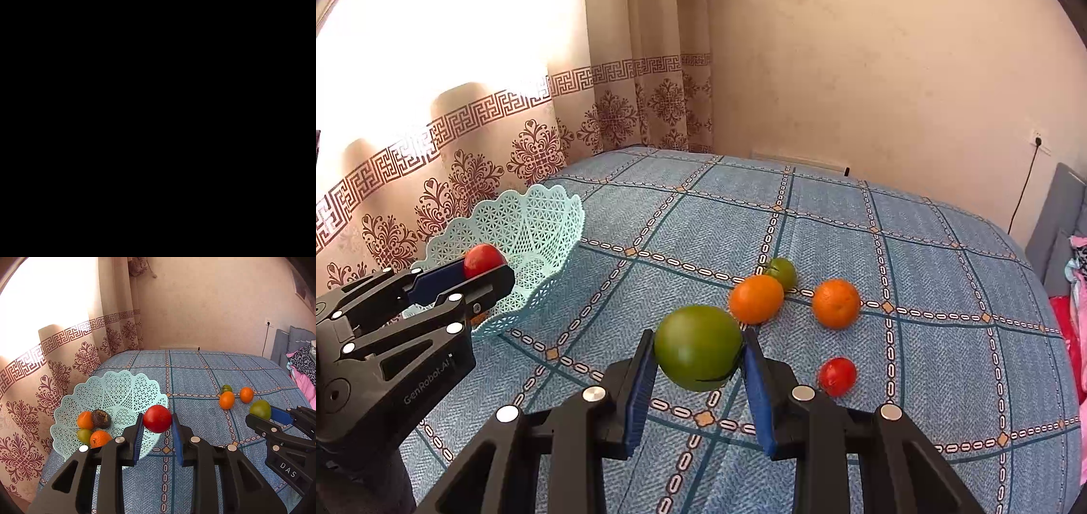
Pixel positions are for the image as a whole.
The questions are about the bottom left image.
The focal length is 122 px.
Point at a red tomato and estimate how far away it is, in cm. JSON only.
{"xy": [157, 419], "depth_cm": 10.7}
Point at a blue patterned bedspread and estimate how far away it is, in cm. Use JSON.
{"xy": [198, 379], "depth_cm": 31.7}
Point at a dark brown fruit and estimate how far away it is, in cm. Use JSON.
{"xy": [101, 419], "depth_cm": 19.1}
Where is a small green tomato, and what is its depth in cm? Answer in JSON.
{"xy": [226, 388], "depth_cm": 25.3}
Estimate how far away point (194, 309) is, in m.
0.95
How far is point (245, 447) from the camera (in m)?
0.16
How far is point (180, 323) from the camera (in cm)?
104.8
